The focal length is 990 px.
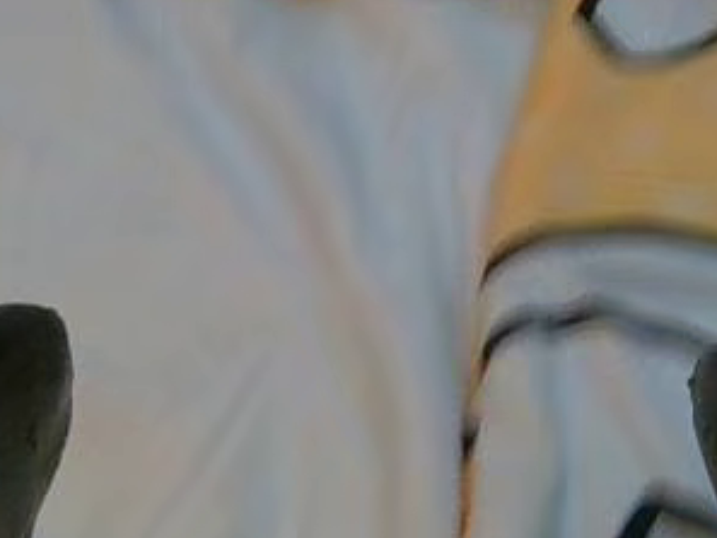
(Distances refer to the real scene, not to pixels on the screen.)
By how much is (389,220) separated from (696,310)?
8.5cm

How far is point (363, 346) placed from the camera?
9.74 inches

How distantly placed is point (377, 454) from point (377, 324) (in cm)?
3.9

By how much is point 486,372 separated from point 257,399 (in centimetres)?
5.5

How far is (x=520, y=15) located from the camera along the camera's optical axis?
0.33 metres

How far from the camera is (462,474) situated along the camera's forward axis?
219 mm

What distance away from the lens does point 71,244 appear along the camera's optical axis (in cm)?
28.4

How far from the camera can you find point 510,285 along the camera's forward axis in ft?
0.82

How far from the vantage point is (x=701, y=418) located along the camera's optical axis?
0.353 ft

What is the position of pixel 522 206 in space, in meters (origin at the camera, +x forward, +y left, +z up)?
(0.268, -0.044, 0.017)

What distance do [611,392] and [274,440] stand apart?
0.08 meters

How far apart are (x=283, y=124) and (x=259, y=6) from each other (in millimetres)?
77

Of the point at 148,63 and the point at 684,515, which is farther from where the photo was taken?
the point at 148,63

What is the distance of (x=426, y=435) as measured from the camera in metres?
0.23

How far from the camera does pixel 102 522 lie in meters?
0.22

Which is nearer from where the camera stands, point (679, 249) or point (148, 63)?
point (679, 249)

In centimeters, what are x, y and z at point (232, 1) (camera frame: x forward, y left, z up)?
(37.5, 4.8, 10.2)

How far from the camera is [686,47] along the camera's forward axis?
0.974 feet

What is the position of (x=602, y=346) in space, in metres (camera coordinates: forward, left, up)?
(0.232, -0.057, -0.018)

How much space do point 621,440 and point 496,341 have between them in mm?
38

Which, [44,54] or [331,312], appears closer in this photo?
[331,312]
